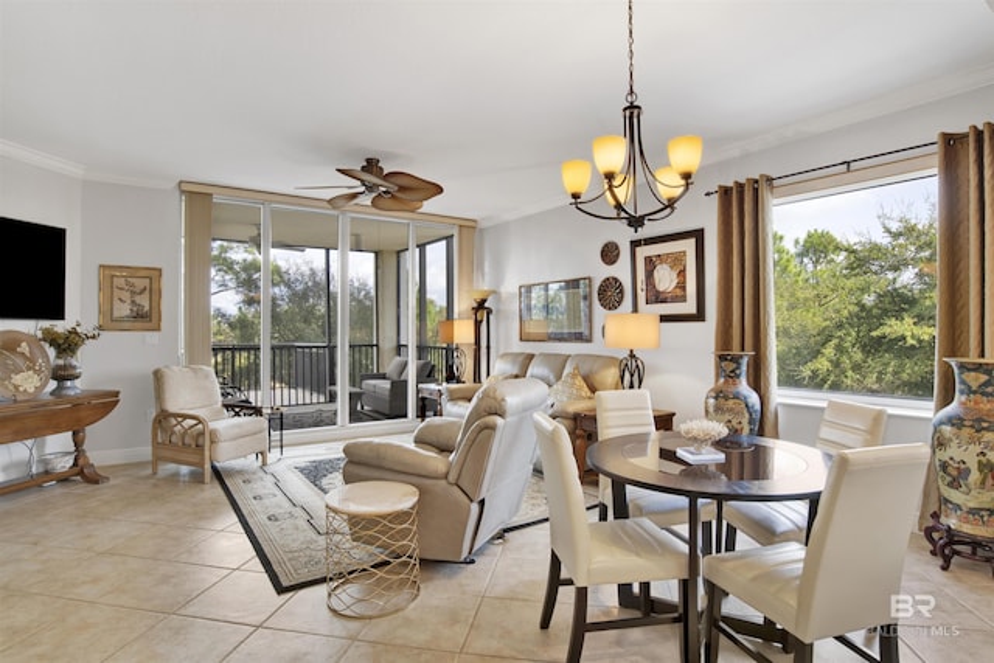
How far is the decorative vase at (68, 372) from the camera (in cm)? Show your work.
Opposite edges: (66, 355), (66, 395)
Physical span: about 32.9 cm
Apparent span = 395 - 355 = 40 px
Focal length: about 510 px
Distance from the camera = focal length * physical span / apparent span = 510 * 32.9 / 40 = 419.5 cm
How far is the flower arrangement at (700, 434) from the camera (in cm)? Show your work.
Opposite edges: (679, 425), (726, 436)
Physical span: about 22.0 cm
Apparent span = sqrt((726 - 679)^2 + (436 - 425)^2) = 48 px
Distance from the camera = focal length * physical span / apparent span = 510 * 22.0 / 48 = 233.8 cm
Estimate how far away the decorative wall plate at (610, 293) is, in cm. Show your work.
Opposite edges: (610, 275), (610, 311)
Physical span: about 35.3 cm
Apparent span = 311 - 275 = 36 px
Distance from the camera = focal length * physical span / apparent span = 510 * 35.3 / 36 = 500.1 cm
